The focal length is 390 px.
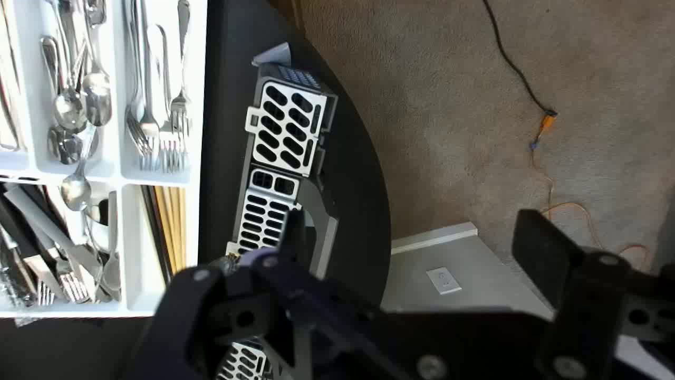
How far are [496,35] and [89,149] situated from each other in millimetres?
1269

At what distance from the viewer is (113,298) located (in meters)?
0.58

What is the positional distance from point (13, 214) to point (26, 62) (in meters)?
0.20

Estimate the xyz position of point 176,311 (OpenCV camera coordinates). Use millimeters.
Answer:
(-40, 29, 94)

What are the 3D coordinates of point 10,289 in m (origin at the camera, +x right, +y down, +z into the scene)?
(-0.458, 0.137, 0.538)

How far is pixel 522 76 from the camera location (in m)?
1.39

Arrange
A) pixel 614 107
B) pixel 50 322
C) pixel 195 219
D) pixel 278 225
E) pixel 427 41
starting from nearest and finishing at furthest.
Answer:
pixel 278 225 → pixel 195 219 → pixel 50 322 → pixel 427 41 → pixel 614 107

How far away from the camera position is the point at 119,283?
57.0 centimetres

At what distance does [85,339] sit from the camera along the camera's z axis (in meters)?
0.64

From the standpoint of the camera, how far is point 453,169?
1.50 meters

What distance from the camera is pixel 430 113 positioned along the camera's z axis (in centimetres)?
138.8

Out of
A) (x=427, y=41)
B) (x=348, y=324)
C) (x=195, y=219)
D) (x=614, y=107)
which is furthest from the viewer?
(x=614, y=107)

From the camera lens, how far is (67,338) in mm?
631

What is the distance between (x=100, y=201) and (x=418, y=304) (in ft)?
3.33

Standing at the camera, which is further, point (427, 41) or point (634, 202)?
point (634, 202)

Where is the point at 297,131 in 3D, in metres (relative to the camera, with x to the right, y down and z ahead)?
(-0.045, -0.062, 0.406)

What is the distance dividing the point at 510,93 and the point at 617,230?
37.52 inches

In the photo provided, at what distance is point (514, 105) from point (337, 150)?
3.618 ft

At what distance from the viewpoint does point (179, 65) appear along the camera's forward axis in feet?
1.59

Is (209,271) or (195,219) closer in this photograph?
(209,271)

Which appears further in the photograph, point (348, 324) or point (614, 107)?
point (614, 107)

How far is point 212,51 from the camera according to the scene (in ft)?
1.61

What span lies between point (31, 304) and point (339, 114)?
51.7 centimetres
